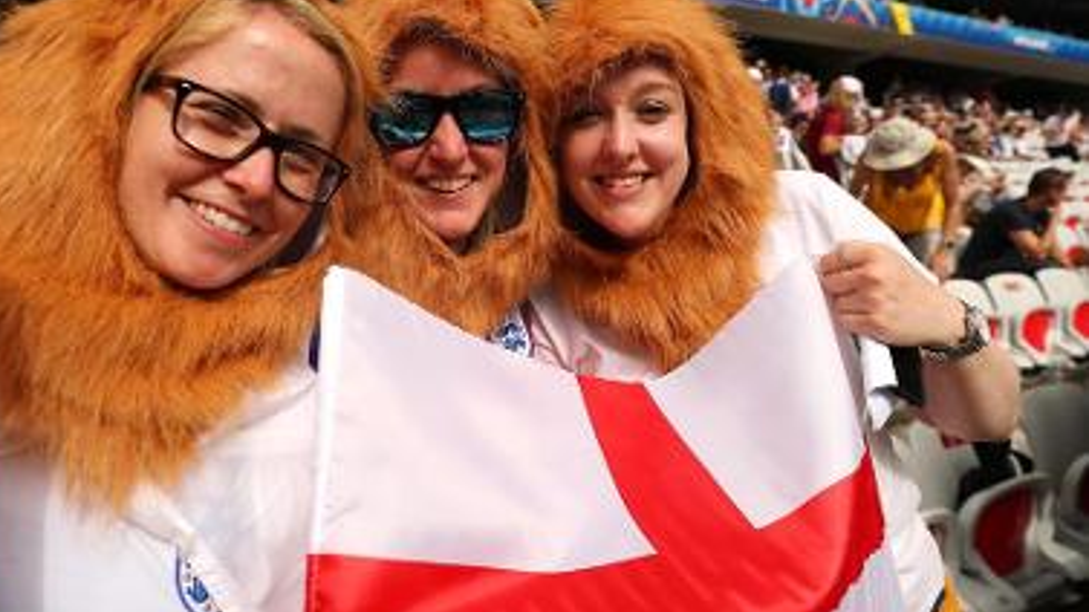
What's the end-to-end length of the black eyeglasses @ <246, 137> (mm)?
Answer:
157 mm
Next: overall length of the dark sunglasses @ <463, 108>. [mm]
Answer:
146 mm
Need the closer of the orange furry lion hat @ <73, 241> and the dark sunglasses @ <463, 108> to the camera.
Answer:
the orange furry lion hat
